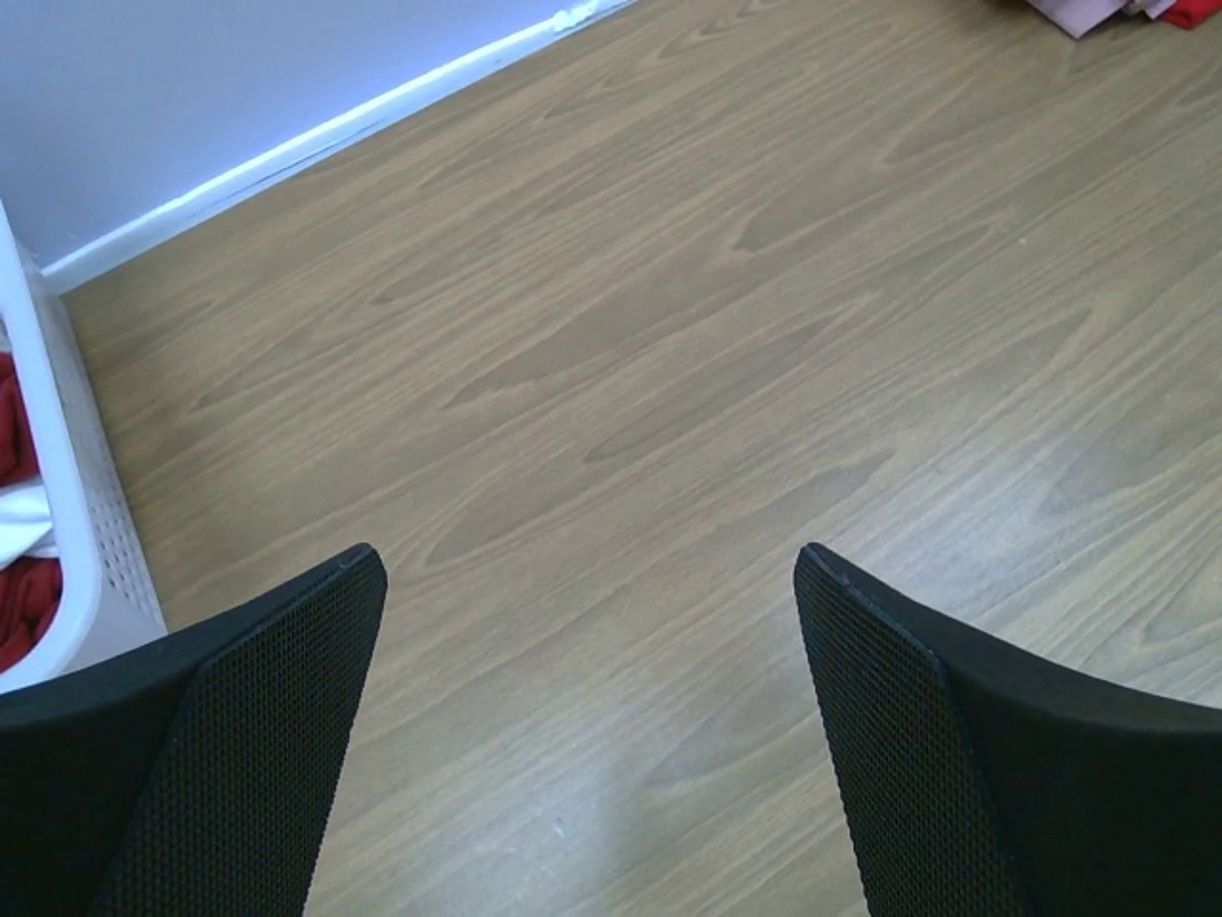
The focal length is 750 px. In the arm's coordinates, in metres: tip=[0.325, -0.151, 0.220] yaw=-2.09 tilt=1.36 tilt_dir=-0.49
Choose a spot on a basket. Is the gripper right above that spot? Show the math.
Basket: at (107, 616)
Going straight down, the gripper lands at: (665, 725)
Gap right in the image ≈ -0.208 m
Gap up in the image ≈ 0.030 m
Image right, in the arm's axes = (cos(yaw), sin(yaw)) = (cos(-2.09), sin(-2.09)) = (-0.496, -0.868)
Image up, in the arm's axes = (-sin(yaw), cos(yaw)) = (0.868, -0.496)
Move = gap right × image right + gap up × image up = -0.208 × (-0.496, -0.868) + 0.030 × (0.868, -0.496) = (0.129, 0.166) m
Goal = tip + move = (0.325, -0.151) + (0.129, 0.166) = (0.454, 0.015) m
Length of the move = √(0.129² + 0.166²) = 0.210 m
Lined up (within 0.02 m)? 0.210 ≥ 0.02, so no
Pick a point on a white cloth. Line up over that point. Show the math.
White cloth: at (27, 533)
Going straight down, the gripper lands at: (665, 725)
Gap right in the image ≈ -0.299 m
Gap up in the image ≈ 0.085 m
Image right, in the arm's axes = (cos(yaw), sin(yaw)) = (cos(-2.09), sin(-2.09)) = (-0.496, -0.868)
Image up, in the arm's axes = (-sin(yaw), cos(yaw)) = (0.868, -0.496)
Move = gap right × image right + gap up × image up = -0.299 × (-0.496, -0.868) + 0.085 × (0.868, -0.496) = (0.222, 0.217) m
Goal = tip + move = (0.325, -0.151) + (0.222, 0.217) = (0.547, 0.066) m
Length of the move = √(0.222² + 0.217²) = 0.310 m
Already lined up (within 0.02 m)? 0.310 ≥ 0.02, so no
